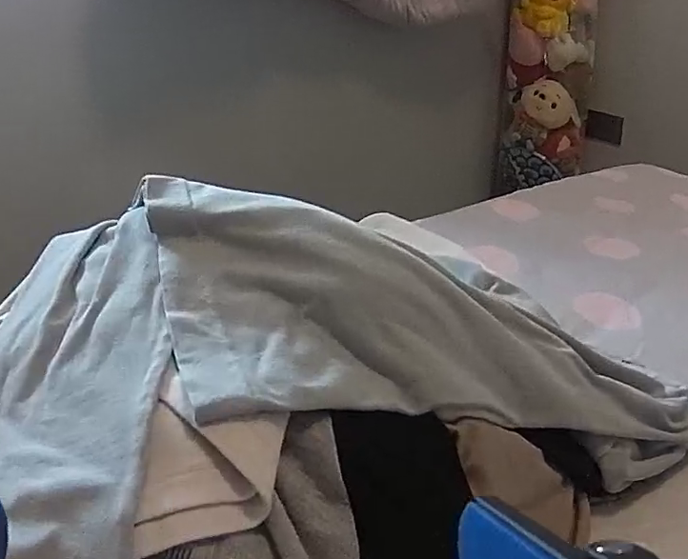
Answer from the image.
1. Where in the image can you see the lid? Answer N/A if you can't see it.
N/A
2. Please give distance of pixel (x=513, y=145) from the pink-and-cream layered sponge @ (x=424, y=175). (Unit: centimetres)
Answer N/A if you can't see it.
N/A
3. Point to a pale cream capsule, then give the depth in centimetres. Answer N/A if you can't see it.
N/A
